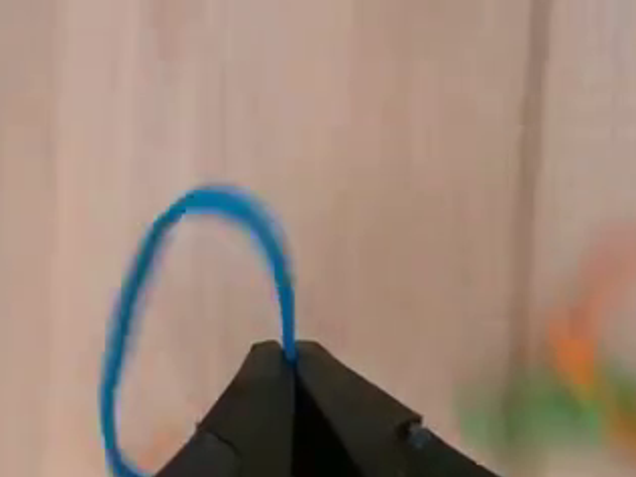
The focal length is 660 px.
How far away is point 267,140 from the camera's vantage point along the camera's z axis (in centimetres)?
19.6

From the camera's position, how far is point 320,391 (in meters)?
0.09

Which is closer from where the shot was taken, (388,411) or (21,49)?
(388,411)

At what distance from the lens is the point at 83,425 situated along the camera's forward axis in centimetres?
19.9

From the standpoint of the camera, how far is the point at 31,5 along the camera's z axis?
198mm

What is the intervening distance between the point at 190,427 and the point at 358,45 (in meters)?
0.12

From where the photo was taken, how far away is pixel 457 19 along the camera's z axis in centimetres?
19.4

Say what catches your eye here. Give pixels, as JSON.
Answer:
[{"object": "thin blue rubber band", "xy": [180, 332]}]

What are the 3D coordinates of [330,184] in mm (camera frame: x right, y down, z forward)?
(3, -15, 195)

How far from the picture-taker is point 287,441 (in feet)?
0.23

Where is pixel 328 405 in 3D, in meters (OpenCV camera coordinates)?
(0.001, 0.021, 0.081)

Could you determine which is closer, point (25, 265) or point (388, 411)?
point (388, 411)

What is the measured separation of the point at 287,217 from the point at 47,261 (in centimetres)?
7.8

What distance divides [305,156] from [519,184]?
2.38 inches

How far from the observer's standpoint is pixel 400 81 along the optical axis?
194 mm

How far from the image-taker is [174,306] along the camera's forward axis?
0.20 meters

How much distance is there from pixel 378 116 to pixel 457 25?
0.03m
